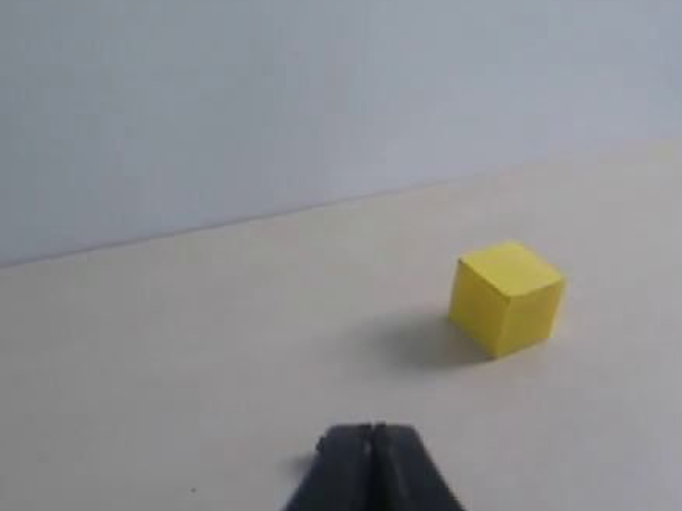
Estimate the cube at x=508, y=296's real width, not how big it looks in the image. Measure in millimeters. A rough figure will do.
97 millimeters wide.
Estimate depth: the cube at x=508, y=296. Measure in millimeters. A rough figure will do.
It's 571 millimeters away.
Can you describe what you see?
I see a yellow cube resting on a pale, plain surface in front of a light bluish-grey wall, with the dark tips of my gripper at the bottom edge.
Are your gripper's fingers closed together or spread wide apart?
They look closed together.
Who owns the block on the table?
I can't tell from the photo who owns the block.
